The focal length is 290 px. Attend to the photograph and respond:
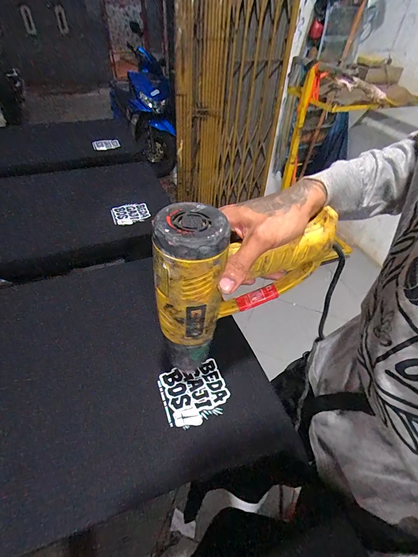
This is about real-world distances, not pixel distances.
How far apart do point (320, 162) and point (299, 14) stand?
78.8 centimetres

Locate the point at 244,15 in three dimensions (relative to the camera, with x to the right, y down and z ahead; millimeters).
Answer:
(161, -1179, 1289)

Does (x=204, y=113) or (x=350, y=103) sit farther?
(x=204, y=113)

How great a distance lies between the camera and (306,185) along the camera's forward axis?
29.5 cm

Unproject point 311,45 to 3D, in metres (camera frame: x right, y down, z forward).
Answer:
(0.527, -1.203, 1.485)

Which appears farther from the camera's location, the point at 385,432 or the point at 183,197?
the point at 183,197

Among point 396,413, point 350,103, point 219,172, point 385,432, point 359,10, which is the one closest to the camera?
point 396,413

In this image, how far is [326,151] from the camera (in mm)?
1865

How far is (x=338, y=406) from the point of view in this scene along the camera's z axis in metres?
0.388

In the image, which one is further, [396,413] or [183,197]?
[183,197]

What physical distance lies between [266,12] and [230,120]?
483mm

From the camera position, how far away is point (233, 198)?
2071 millimetres

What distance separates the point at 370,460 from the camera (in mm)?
333

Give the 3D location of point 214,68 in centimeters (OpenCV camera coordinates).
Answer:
(2.3, -97.6, 134.0)

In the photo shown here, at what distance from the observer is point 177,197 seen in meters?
2.005

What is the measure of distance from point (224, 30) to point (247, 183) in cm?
91.4

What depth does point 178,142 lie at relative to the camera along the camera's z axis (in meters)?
1.604

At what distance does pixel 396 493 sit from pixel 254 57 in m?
1.790

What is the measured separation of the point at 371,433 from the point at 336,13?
1.773m

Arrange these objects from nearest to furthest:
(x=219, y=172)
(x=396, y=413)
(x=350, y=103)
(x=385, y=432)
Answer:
(x=396, y=413)
(x=385, y=432)
(x=350, y=103)
(x=219, y=172)

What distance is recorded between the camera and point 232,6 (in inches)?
49.15

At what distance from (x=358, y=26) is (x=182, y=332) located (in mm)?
1860

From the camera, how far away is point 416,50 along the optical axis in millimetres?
1311
